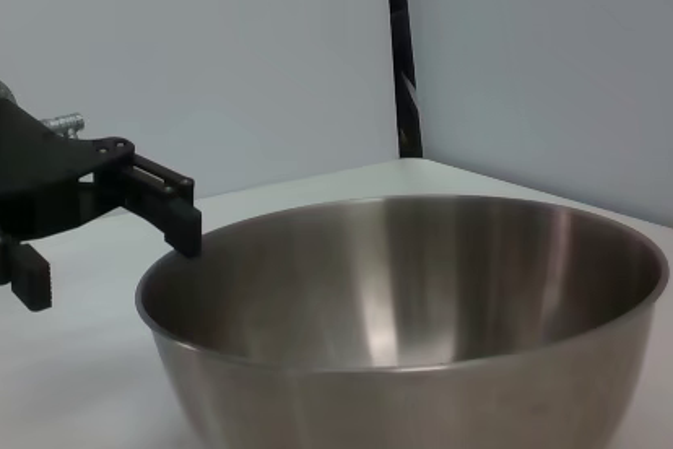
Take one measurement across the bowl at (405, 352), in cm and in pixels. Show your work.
True span ≈ 18.2 cm
Edge pixels: (160, 353), (642, 353)
Span in pixels = 642 - 160 = 482 px
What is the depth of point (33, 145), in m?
0.441
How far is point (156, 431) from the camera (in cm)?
50.1
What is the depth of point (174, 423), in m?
0.507
